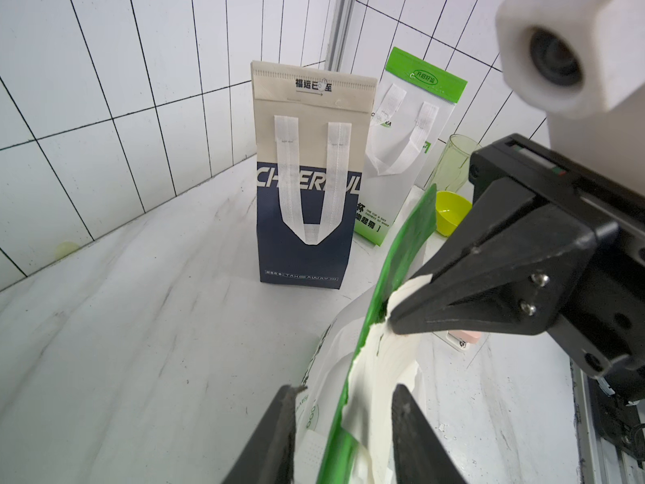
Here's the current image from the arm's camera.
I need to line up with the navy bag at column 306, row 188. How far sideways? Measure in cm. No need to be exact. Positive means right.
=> -4
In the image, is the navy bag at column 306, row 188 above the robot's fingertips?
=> yes
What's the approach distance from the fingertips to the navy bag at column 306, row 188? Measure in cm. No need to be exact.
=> 25
